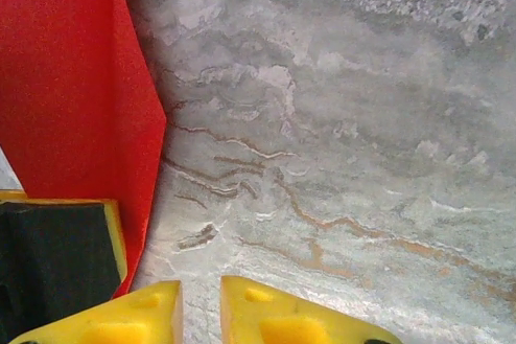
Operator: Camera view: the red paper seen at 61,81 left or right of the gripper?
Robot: Left.
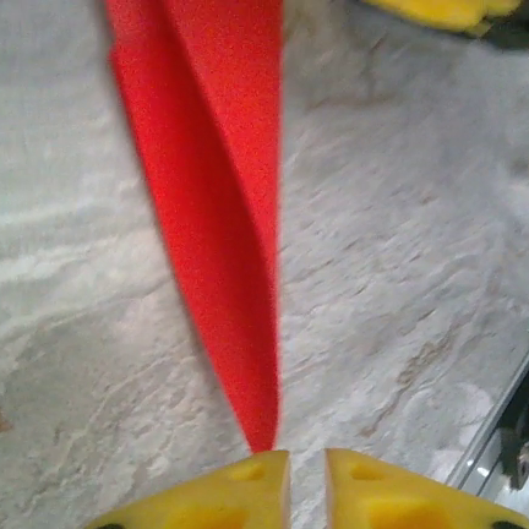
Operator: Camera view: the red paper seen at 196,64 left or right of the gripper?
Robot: Left.
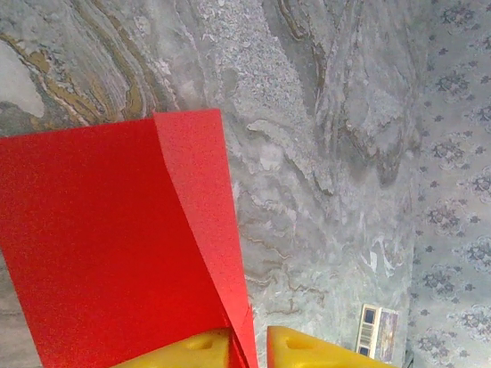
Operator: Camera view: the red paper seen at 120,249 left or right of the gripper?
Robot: Left.
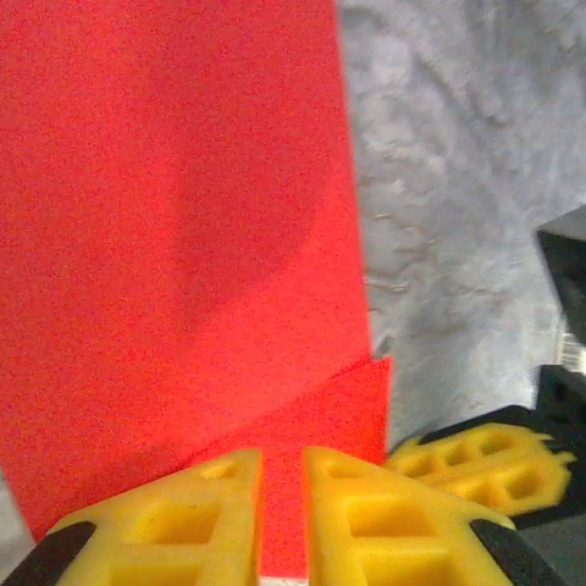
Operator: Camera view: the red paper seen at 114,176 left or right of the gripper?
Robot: Left.
